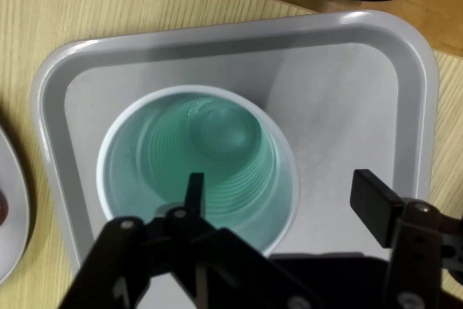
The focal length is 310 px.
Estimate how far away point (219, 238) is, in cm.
9.3
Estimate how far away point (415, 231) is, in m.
0.09
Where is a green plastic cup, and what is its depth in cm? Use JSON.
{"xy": [192, 129], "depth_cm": 24.5}
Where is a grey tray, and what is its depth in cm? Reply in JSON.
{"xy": [335, 70], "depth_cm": 23.1}
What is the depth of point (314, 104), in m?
0.24
